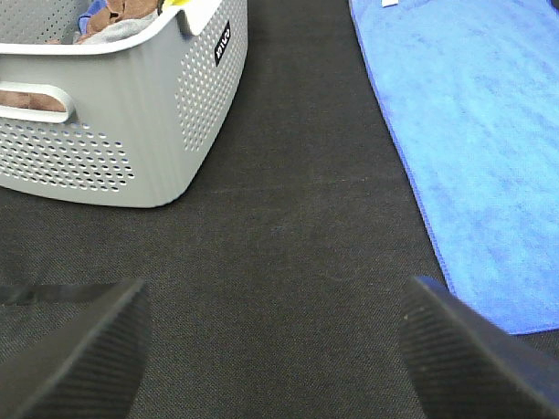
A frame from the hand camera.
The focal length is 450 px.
Prompt: What's the distance to the basket located at (121, 130) from the camera position?
1. 197 mm
2. 336 mm
Response: 2

Prompt: Depth to the point at (94, 196), please.
1. 191 mm
2. 405 mm
Response: 2

Prompt: Between the point at (481, 234) and the basket located at (121, 130), how far is it?
1. 100 mm
2. 314 mm
3. 177 mm
4. 558 mm
Response: 2

Prompt: Camera-wise, the point at (139, 340) or the point at (366, 359), which is closer?
1. the point at (366, 359)
2. the point at (139, 340)
Response: 2

Prompt: The point at (139, 340) from the point at (473, 231), distance?
1. 358 mm
2. 166 mm
3. 771 mm
Response: 1

Prompt: Is the separation between the point at (192, 100) and the camera under 170 mm?
1. Yes
2. No
Response: 2

Prompt: In this picture, how far from the camera is the point at (481, 234)?
1. 773 mm
2. 403 mm
3. 1484 mm
Response: 2

